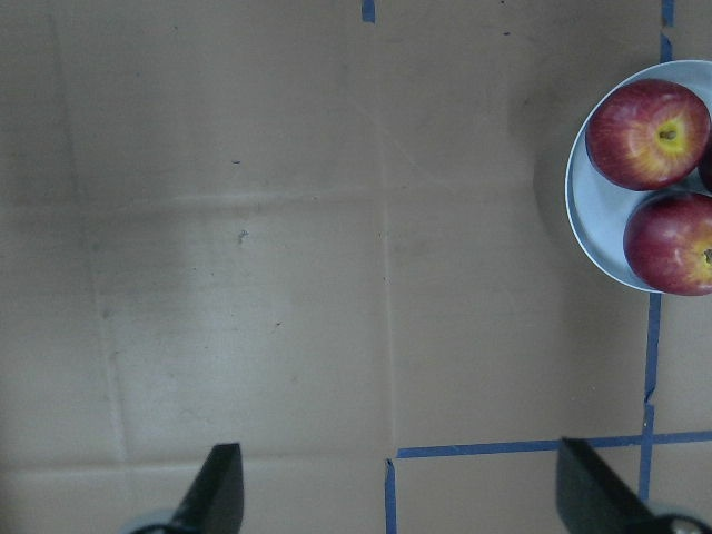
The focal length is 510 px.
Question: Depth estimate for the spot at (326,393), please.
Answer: 463 mm

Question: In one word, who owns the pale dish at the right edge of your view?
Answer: Unknown

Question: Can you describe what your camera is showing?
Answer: I see a brown cardboard-like surface marked with blue tape, a pale dish of red apples at the right edge, and the dark tips of my gripper at the bottom.

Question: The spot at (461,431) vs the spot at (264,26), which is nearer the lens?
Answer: the spot at (264,26)

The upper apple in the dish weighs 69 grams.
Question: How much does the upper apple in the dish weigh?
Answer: The upper apple weighs 69 grams.

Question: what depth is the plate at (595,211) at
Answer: 431 mm

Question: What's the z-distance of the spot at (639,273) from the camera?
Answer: 412 mm

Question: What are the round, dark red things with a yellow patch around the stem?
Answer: Red apples

